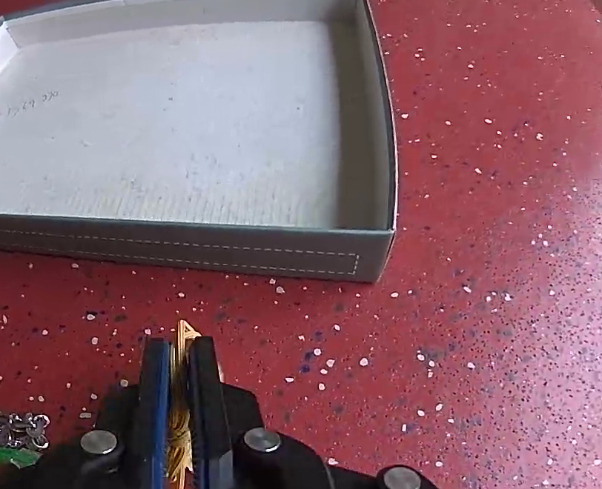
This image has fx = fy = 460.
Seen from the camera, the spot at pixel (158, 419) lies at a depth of 7.8cm.
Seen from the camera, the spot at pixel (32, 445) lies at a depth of 14.2cm.
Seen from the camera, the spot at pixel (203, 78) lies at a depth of 26.2cm.
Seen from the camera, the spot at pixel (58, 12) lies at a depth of 28.5cm.
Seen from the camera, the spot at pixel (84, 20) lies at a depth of 29.3cm.
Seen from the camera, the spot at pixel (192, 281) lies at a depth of 18.9cm.
